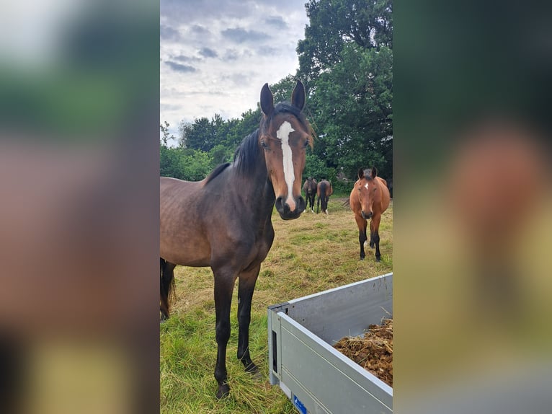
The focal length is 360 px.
Let me know the depth of the horse at column 237, row 217. Report lengths in feet. Digits only.
7.0
